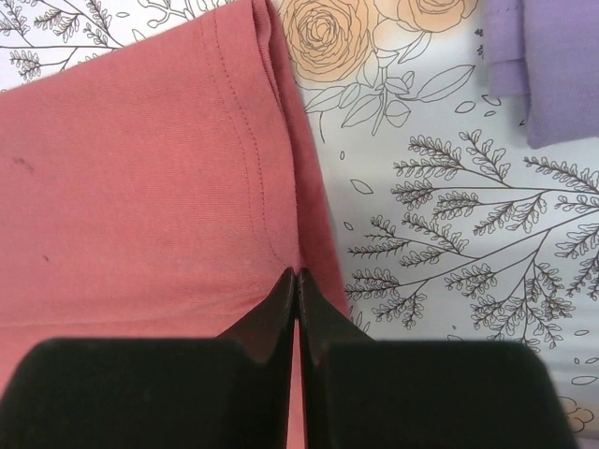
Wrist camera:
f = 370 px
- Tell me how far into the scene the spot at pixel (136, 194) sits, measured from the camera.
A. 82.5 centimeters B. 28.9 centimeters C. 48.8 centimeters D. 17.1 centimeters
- D
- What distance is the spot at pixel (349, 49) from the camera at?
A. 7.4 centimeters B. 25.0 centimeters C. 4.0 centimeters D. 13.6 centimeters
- D
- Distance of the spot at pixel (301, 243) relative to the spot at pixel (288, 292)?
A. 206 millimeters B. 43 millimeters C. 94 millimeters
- B
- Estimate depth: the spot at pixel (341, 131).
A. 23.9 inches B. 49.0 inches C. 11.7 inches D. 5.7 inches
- D
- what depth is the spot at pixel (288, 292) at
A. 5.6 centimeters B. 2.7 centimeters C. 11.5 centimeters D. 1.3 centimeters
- C
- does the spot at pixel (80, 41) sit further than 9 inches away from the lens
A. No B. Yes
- A
